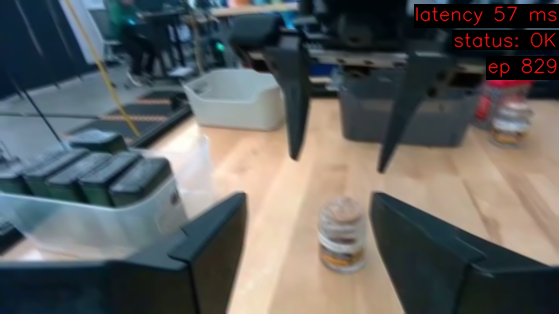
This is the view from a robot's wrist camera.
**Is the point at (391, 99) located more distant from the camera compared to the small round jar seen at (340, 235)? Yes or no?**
Yes

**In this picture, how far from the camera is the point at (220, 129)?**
About 21.5 inches

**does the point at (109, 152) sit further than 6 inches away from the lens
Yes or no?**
Yes

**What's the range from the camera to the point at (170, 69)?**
About 175.7 inches

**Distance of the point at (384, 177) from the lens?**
About 14.4 inches

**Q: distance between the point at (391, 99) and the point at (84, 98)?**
About 187.1 inches

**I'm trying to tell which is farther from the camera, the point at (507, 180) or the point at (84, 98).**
The point at (84, 98)

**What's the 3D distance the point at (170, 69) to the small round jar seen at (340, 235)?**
About 190.5 inches

